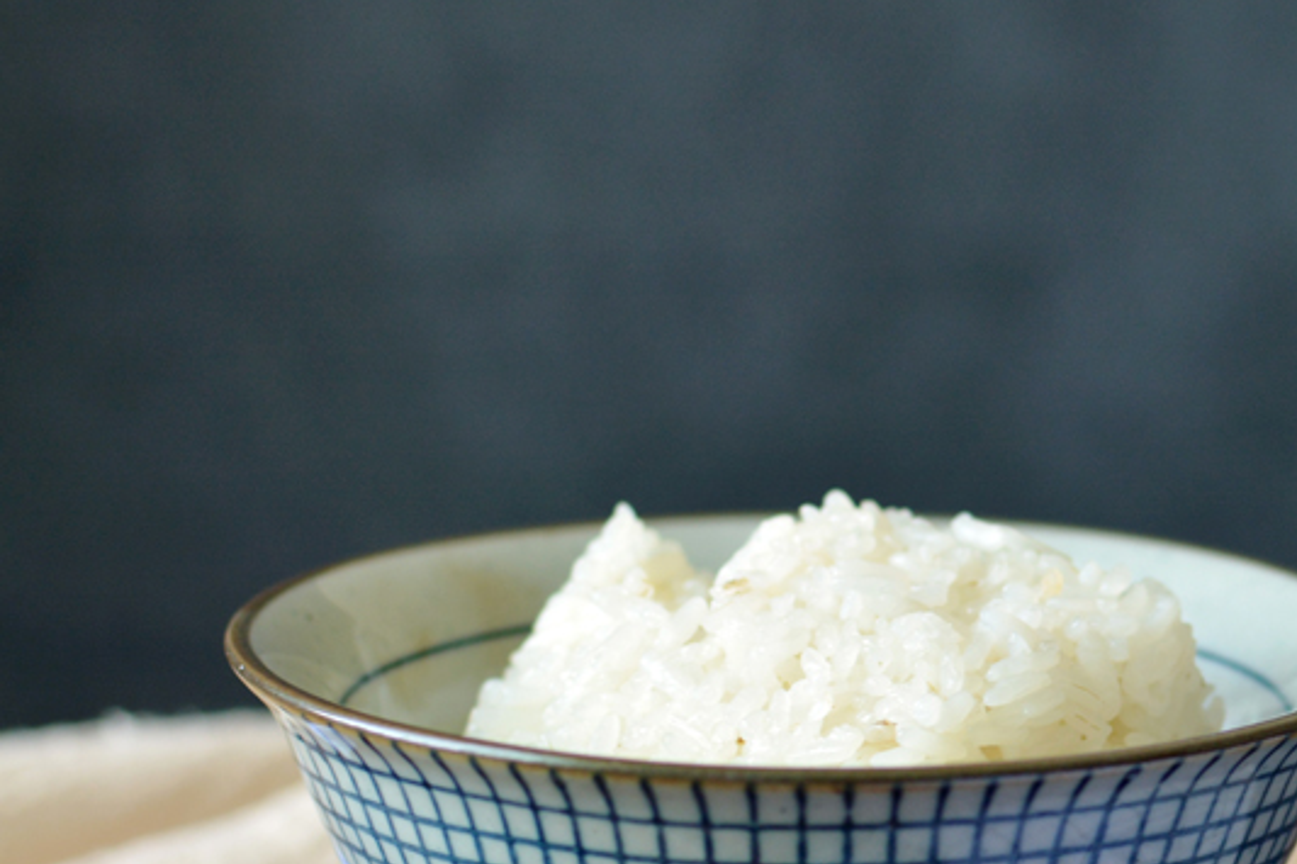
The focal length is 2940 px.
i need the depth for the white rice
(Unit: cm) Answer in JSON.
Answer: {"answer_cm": 29.7}
